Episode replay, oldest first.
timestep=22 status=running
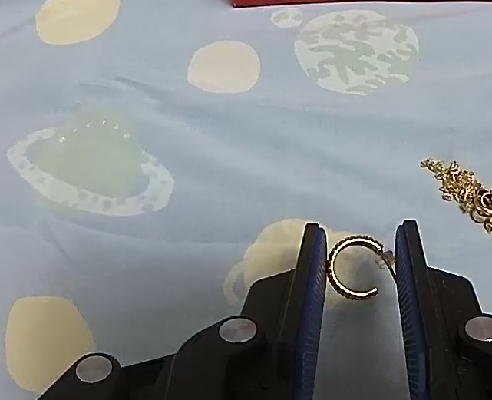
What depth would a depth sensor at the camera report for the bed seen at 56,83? 193 mm
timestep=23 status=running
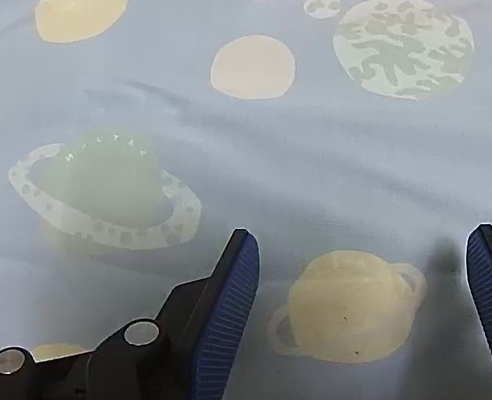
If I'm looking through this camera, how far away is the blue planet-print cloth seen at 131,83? 167 mm
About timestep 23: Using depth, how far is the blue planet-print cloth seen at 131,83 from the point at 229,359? 107 mm
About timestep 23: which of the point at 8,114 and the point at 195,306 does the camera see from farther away The point at 8,114
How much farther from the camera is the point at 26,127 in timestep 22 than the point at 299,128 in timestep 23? 33 mm
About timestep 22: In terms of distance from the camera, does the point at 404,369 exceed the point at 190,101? No
